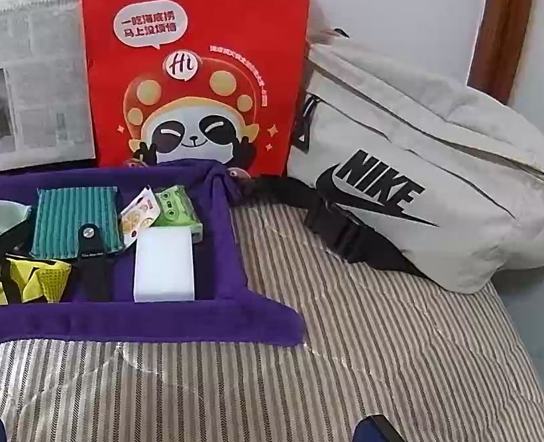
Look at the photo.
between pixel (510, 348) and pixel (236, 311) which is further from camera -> pixel (510, 348)
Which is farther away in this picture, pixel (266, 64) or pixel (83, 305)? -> pixel (266, 64)
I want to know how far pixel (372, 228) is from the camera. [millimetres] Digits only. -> 420
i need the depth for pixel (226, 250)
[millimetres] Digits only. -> 363
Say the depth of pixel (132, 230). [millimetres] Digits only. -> 381
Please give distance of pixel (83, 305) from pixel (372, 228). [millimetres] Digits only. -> 290
